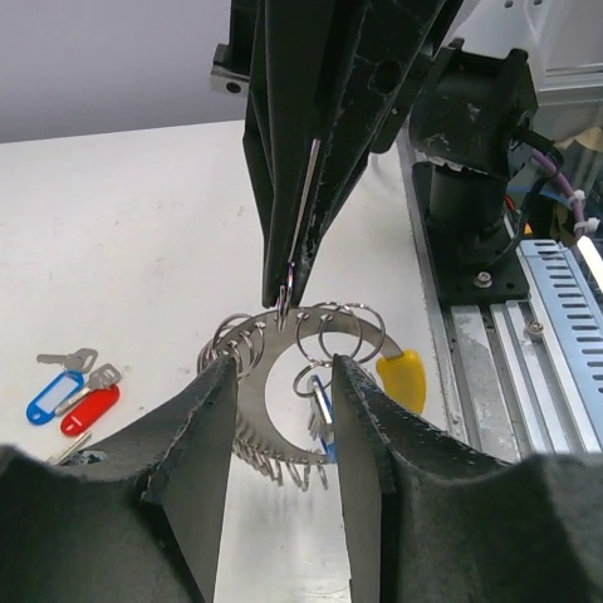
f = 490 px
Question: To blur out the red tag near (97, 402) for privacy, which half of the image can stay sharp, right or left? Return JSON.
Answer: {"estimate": "right"}

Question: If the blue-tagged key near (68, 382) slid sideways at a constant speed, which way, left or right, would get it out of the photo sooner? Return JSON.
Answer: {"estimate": "left"}

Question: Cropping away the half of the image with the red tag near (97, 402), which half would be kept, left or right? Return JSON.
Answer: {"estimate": "right"}

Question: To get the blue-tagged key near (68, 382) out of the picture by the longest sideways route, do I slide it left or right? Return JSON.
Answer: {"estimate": "right"}

